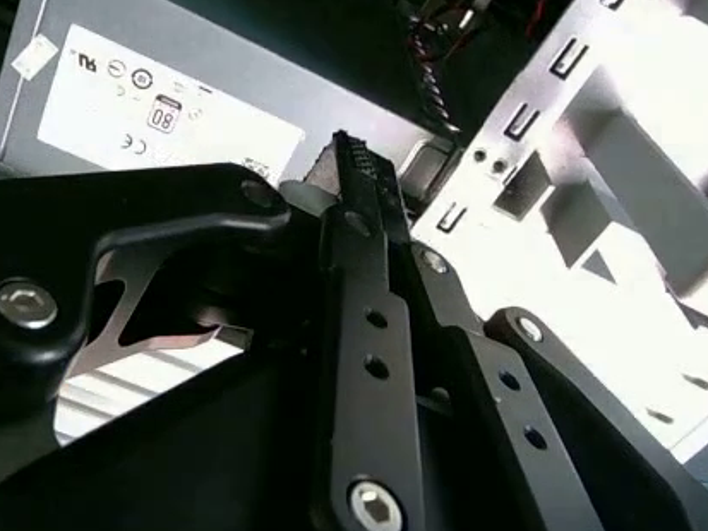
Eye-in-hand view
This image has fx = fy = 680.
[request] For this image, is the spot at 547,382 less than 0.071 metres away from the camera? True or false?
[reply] False
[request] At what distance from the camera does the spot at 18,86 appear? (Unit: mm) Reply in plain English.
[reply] The spot at 18,86 appears at a camera distance of 203 millimetres.
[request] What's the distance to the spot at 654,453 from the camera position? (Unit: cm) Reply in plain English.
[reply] The spot at 654,453 sits 10.1 centimetres from the camera.
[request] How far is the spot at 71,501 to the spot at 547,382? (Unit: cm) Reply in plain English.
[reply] Measured in 3D, the distance from the spot at 71,501 to the spot at 547,382 is 7.7 centimetres.
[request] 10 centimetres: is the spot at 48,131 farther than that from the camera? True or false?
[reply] True
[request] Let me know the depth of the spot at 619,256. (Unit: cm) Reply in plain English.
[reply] Seen from the camera, the spot at 619,256 lies at a depth of 43.5 centimetres.
